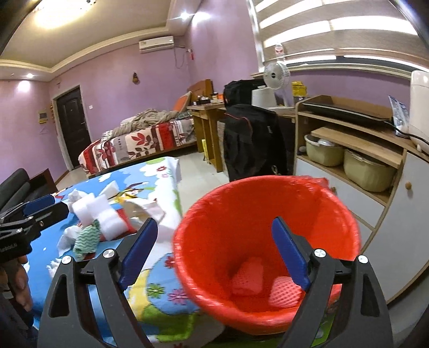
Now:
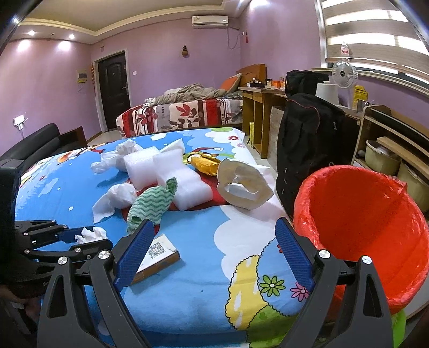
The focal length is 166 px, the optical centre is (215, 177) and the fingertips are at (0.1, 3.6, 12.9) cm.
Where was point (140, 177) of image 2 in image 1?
[83, 219]
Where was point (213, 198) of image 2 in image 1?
[129, 229]
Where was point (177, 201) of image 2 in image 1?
[104, 235]
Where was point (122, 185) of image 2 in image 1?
[70, 228]
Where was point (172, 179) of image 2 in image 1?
[96, 220]
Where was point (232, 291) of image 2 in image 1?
[130, 293]
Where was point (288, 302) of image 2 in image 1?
[165, 303]
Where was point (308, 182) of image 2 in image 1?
[194, 206]
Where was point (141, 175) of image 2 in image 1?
[83, 218]
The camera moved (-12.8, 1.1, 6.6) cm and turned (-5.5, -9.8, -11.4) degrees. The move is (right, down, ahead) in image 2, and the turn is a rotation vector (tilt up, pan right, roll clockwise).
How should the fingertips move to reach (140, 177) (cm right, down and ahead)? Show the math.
In image 1: (83, 219)
Lens distortion: too large to triangulate
Depth by eye ≈ 26.8 cm
Right of the camera ≈ -13.0 cm
Down from the camera ≈ 0.1 cm
From the fingertips = (right, down, depth) - fingertips = (-13.0, 0.1, 26.8) - (0.1, 3.6, 12.9) = (-13.1, -3.5, 13.9) cm
Is that point where the fingertips would close? no
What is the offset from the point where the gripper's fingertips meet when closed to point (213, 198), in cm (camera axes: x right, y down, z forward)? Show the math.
In image 1: (129, 229)
Lens distortion: too large to triangulate
Depth by eye ≈ 25.1 cm
Right of the camera = (x - centre x) · depth / focal length = (213 - 215) · 25.1 / 166 = -0.3 cm
Down from the camera = (y - centre y) · depth / focal length = (198 - 177) · 25.1 / 166 = 3.2 cm
From the fingertips = (right, down, depth) - fingertips = (-0.3, 3.2, 25.1) - (0.1, 3.6, 12.9) = (-0.4, -0.4, 12.2) cm
Is that point where the fingertips would close? no
